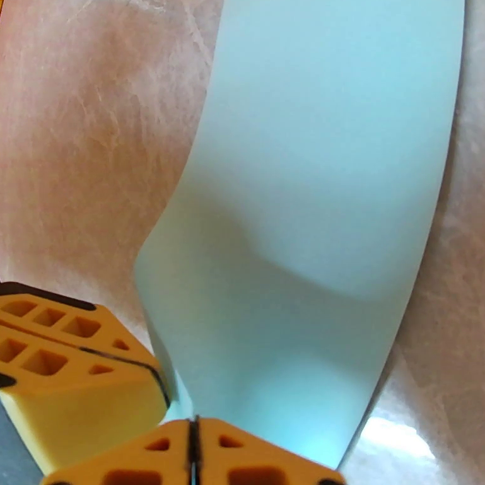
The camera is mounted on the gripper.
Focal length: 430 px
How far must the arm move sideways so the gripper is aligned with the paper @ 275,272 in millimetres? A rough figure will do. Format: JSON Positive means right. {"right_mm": 27}
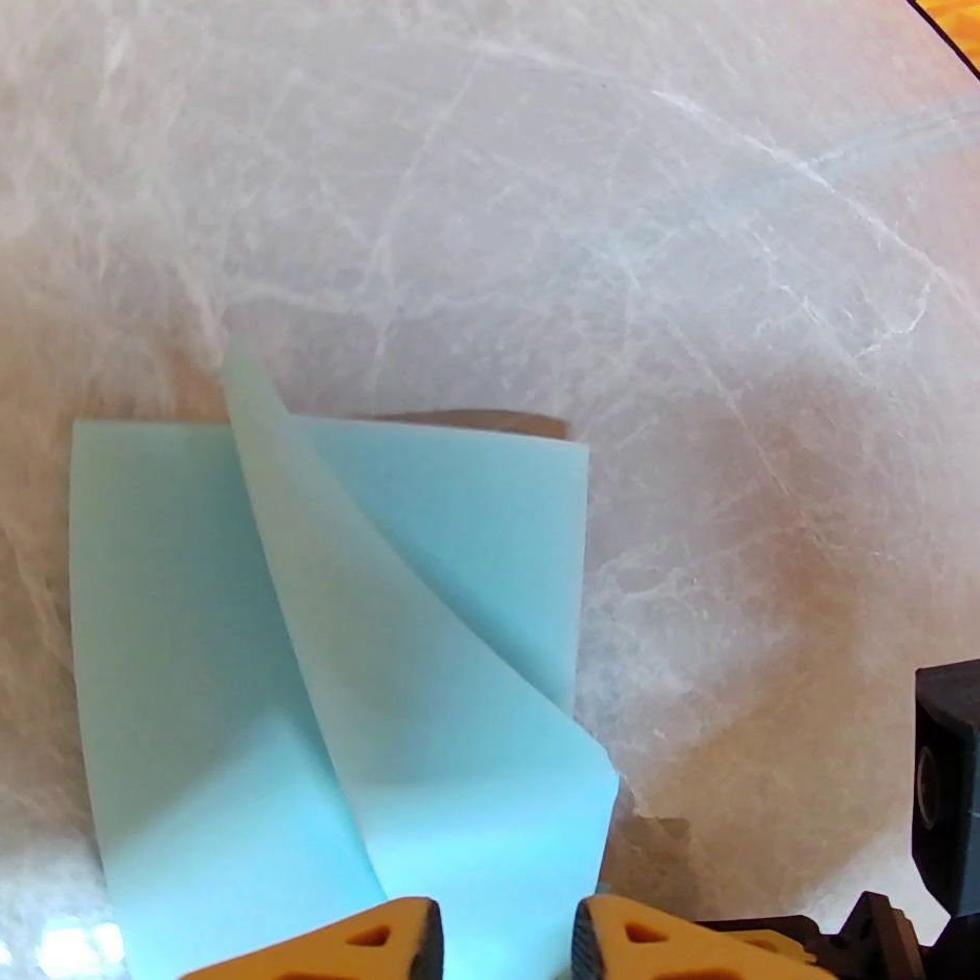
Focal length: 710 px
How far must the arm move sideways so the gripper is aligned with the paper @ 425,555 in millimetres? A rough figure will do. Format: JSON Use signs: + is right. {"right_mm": -3}
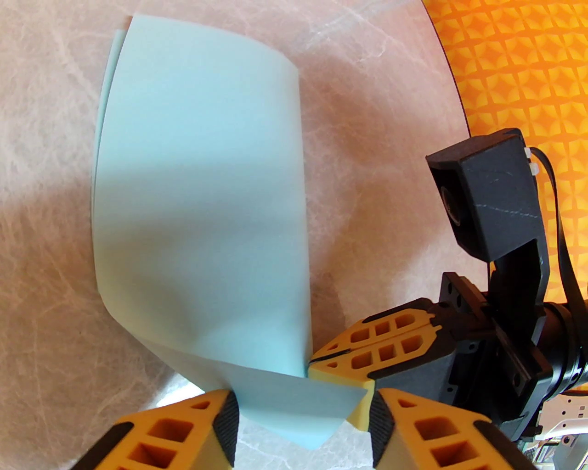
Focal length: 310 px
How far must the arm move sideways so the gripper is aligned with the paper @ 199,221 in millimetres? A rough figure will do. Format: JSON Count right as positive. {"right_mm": -29}
